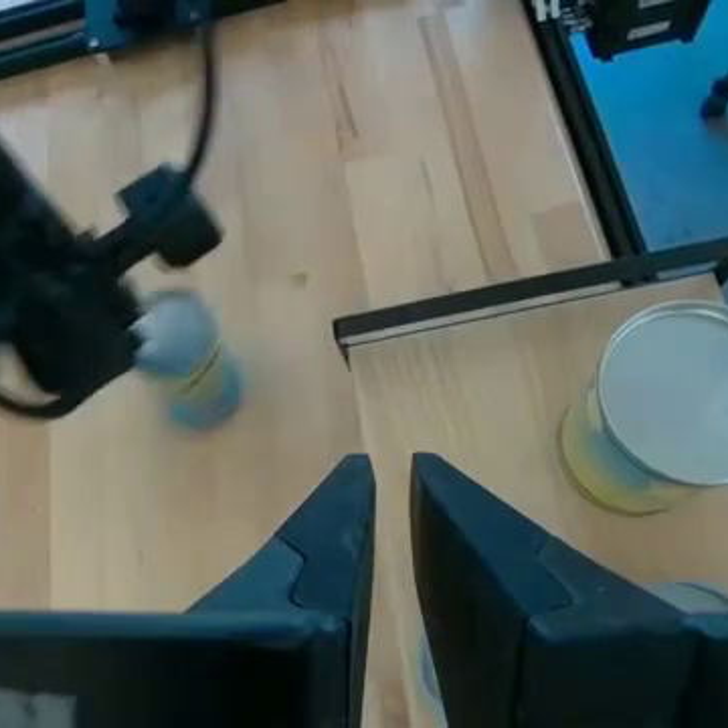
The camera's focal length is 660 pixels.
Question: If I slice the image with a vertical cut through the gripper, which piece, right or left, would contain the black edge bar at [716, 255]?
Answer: right

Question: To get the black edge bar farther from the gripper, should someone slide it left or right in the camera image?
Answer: right

